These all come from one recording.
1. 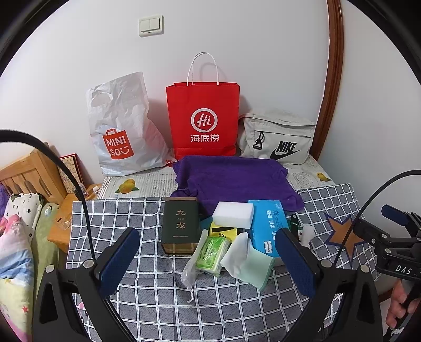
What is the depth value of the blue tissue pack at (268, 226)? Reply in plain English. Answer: Depth: 12.7 inches.
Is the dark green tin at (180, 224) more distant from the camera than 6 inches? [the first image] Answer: yes
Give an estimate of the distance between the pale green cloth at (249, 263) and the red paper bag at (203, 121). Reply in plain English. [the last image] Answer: Looks like 16.8 inches.
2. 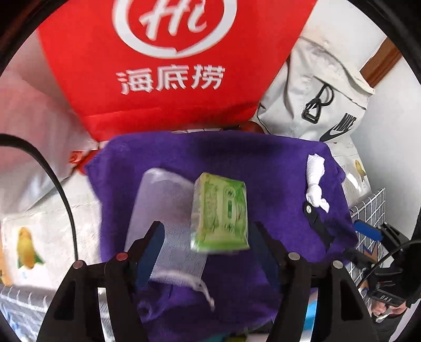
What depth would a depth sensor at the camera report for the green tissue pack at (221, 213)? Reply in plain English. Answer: 5.7 inches, roughly.
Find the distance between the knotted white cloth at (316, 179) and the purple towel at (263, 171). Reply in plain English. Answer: Best guess: 3.6 inches.
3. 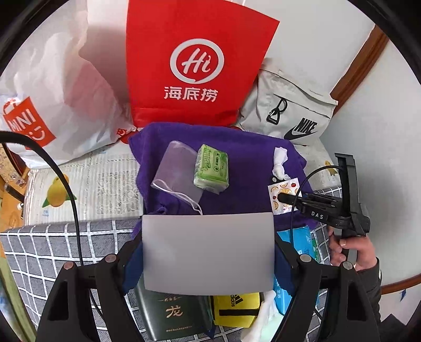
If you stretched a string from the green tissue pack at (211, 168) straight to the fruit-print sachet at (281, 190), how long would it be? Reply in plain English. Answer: Close to 6.4 inches.
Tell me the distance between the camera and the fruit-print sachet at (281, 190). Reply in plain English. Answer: Maybe 12.3 inches.
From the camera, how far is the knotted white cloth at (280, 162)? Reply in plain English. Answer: I'd say 13.3 inches.
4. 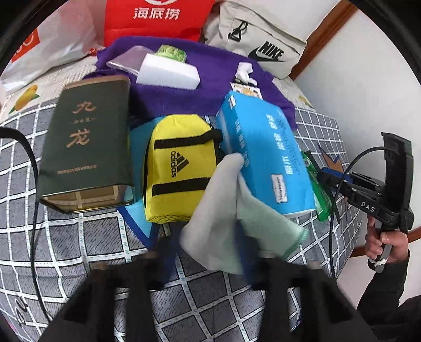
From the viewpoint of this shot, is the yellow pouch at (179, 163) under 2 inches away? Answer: no
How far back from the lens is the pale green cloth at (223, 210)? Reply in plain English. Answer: It's 4.7 inches away.
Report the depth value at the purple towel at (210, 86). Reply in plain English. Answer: Maybe 9.5 inches.
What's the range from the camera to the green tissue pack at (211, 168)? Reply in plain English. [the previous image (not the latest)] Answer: About 10.1 inches from the camera.
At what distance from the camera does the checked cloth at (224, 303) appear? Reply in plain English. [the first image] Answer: Maybe 10.0 inches.
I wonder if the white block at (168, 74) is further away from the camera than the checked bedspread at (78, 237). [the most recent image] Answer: yes
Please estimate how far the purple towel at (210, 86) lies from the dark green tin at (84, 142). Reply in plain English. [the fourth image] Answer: About 8.9 inches, straight-line.
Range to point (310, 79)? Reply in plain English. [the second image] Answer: Approximately 5.8 inches.
